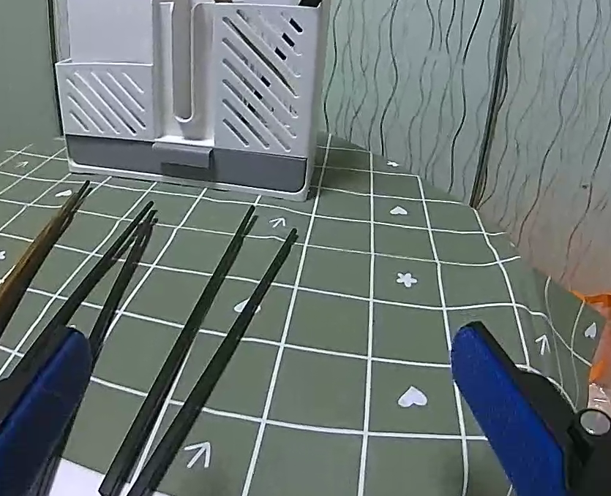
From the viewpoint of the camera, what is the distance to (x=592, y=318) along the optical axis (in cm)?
32.2

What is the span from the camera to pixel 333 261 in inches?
12.36

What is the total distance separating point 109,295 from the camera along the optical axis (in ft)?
0.85

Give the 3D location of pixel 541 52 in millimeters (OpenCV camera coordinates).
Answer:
(333, -260, 517)

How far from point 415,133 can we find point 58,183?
50.9 centimetres

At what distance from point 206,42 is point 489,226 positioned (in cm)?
28.2

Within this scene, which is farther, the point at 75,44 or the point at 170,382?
the point at 75,44

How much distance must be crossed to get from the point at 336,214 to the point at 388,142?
14.09 inches

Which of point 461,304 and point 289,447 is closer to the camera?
point 289,447

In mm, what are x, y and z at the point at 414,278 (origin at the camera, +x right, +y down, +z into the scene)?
(75, 22, 306)

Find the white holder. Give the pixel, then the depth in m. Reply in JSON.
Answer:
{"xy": [200, 93], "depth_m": 0.349}

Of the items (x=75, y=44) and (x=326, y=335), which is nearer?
(x=326, y=335)

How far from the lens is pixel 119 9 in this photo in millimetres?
325

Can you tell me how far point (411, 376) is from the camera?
0.761ft

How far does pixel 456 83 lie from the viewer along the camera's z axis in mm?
599

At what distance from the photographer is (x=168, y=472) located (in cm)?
17.5

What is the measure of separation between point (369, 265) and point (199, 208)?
145 millimetres

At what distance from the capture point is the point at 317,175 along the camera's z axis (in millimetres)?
431
